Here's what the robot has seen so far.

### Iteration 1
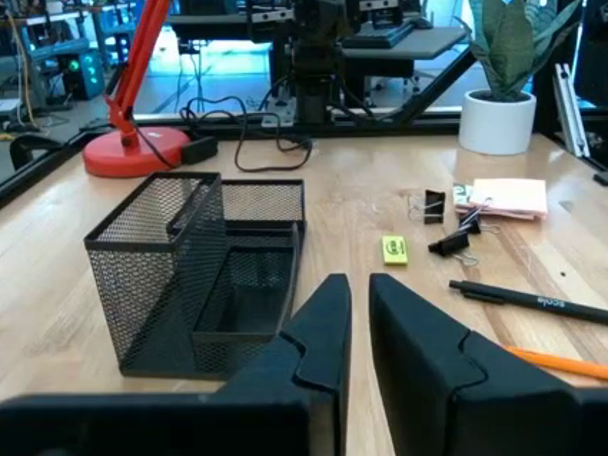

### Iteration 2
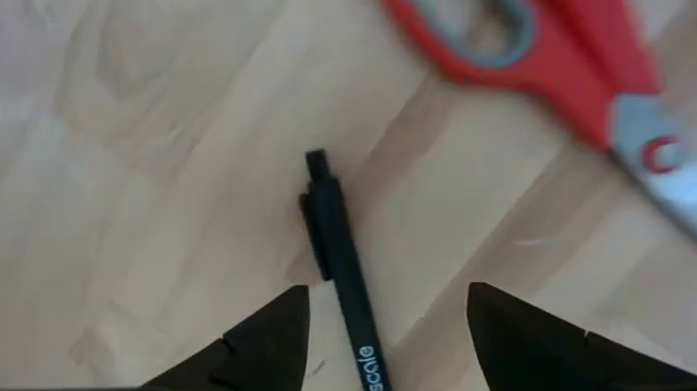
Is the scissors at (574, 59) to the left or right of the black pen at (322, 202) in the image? right
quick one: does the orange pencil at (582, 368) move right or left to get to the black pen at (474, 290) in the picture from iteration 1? left
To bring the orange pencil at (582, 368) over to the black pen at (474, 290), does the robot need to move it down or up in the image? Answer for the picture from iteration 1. up
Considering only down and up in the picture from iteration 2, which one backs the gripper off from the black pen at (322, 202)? down
